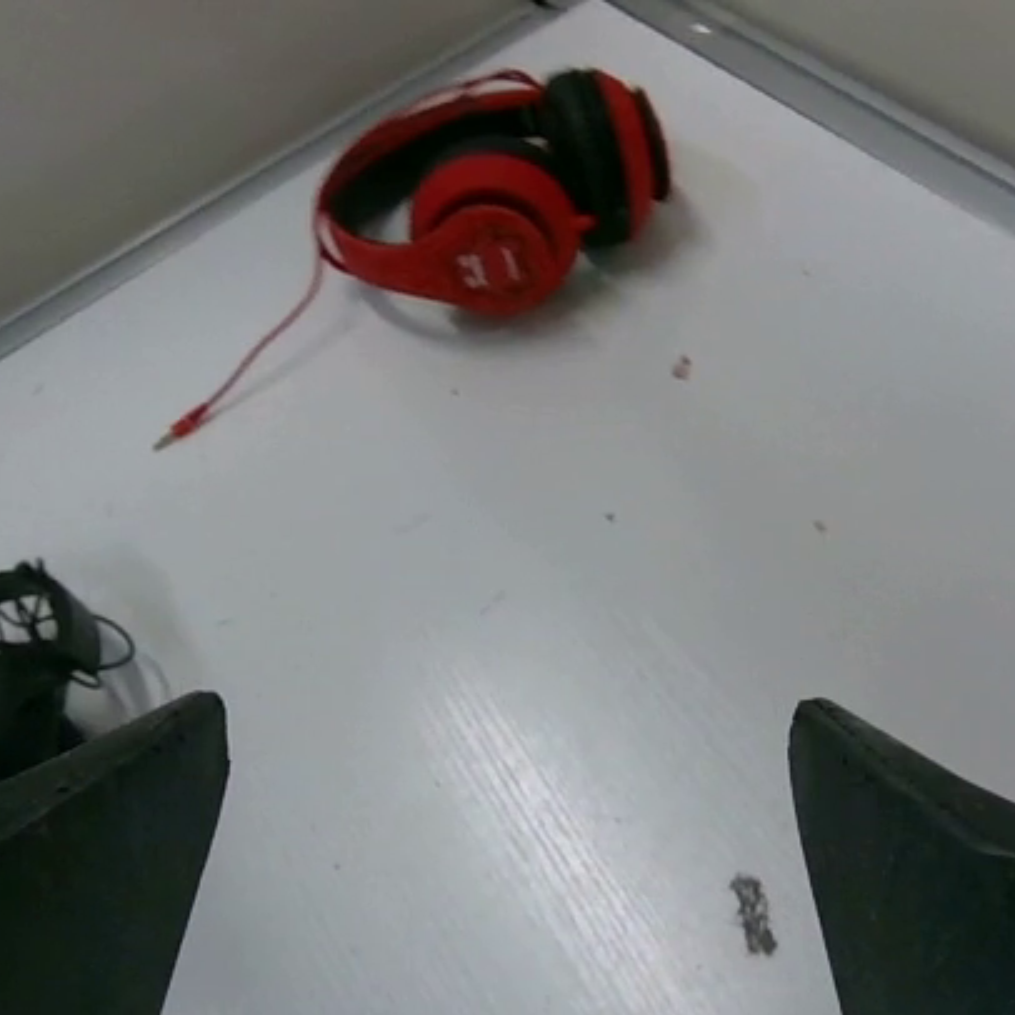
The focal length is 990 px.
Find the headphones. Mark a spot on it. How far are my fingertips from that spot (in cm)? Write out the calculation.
Where the fingertips would meet: pixel (503, 719), depth ≈ 14.9 cm
Headphones: pixel (516, 173), depth ≈ 46.8 cm
Forward = object depth − fingertip depth = 46.8 − 14.9 = 31.9 cm
Right of the fingertips ≈ -0.7 cm
Down from the fingertips ≈ -22.0 cm
Distance = √(forward² + right² + down²) = √(31.9² + (-0.7)² + (-22.0)²) = 38.8 cm
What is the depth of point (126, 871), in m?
0.114
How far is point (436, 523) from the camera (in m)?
0.473
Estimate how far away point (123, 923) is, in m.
0.114
